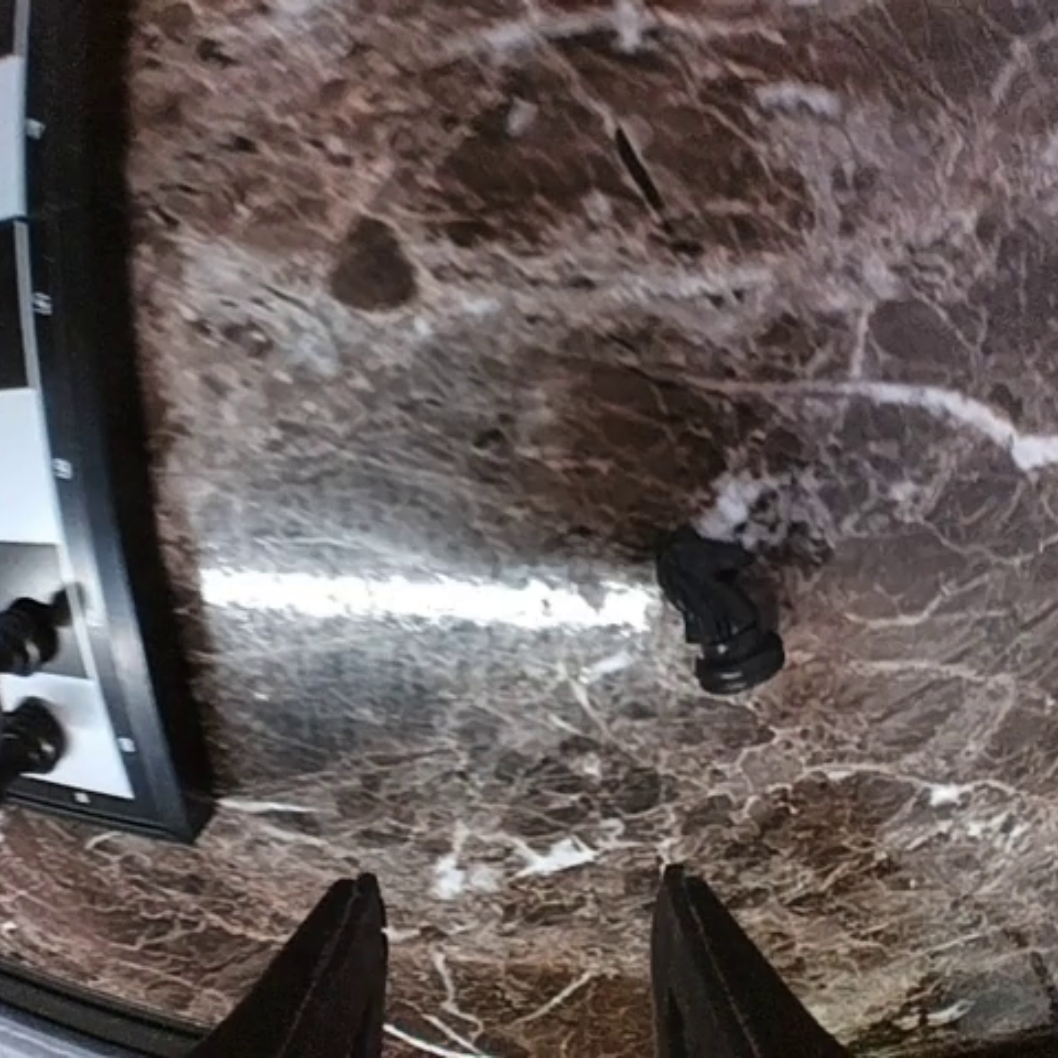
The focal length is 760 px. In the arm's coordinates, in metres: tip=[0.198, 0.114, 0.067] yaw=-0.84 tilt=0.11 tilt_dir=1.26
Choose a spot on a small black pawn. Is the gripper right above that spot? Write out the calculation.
Small black pawn: pixel (34, 739)
Where the gripper would land: (534, 679)
Offset right in the image ~ -0.113 m
Offset up in the image ~ -0.013 m
Image right, in the arm's axes = (cos(yaw), sin(yaw)) = (cos(-0.84), sin(-0.84)) = (0.667, -0.745)
Image up, in the arm's axes = (-sin(yaw), cos(yaw)) = (0.745, 0.667)
Move = offset right * image right + offset up * image up = -0.113 * (0.667, -0.745) + (-0.013) * (0.745, 0.667) = (-0.085, 0.076) m
Target = tip + move = (0.198, 0.114) + (-0.085, 0.076) = (0.113, 0.190) m
Length of the move = sqrt((-0.085)**2 + 0.076**2) = 0.114 m
Lined up (within 0.02 m)? 0.114 >= 0.02, so no
